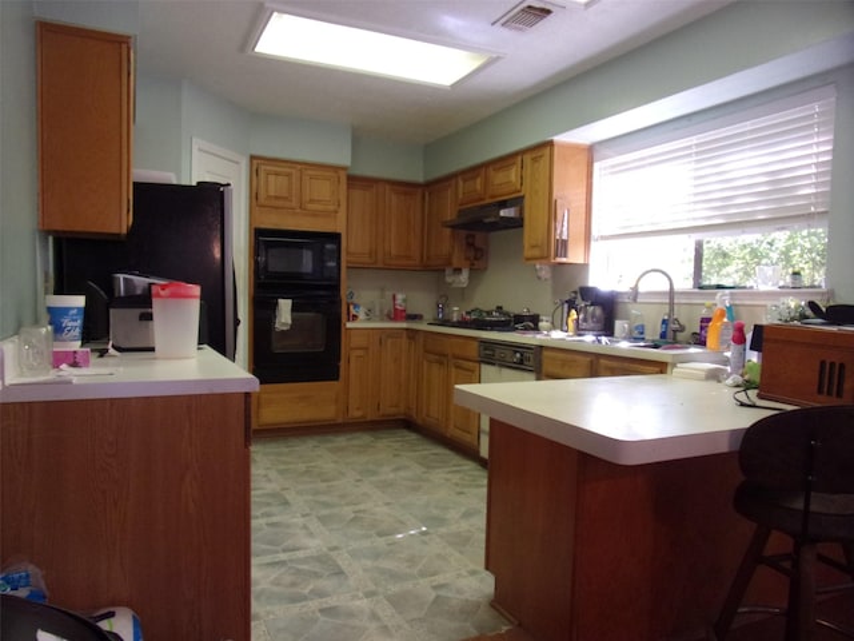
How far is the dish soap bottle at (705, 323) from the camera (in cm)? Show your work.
Opposite edges: (709, 302), (699, 344)
Actual size ≈ 22.9 cm
Apparent size = √((709 - 699)² + (344 - 302)²) = 43 px
Focal length ≈ 570 px
Depth = focal length × actual size / apparent size = 570 × 22.9 / 43 = 303.6 cm
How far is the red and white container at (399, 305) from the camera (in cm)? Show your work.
Opposite edges: (398, 292), (398, 321)
Actual size ≈ 26.8 cm
Apparent size = 321 - 292 = 29 px
Depth = focal length × actual size / apparent size = 570 × 26.8 / 29 = 526.8 cm
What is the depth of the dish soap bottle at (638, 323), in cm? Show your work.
Opposite edges: (637, 310), (638, 340)
Actual size ≈ 17.5 cm
Apparent size = √((638 - 637)² + (340 - 310)²) = 30 px
Depth = focal length × actual size / apparent size = 570 × 17.5 / 30 = 332.5 cm
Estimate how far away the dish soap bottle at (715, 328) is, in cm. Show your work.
Opposite edges: (719, 306), (711, 350)
Actual size ≈ 22.0 cm
Apparent size = √((719 - 711)² + (350 - 306)²) = 45 px
Depth = focal length × actual size / apparent size = 570 × 22.0 / 45 = 278.7 cm
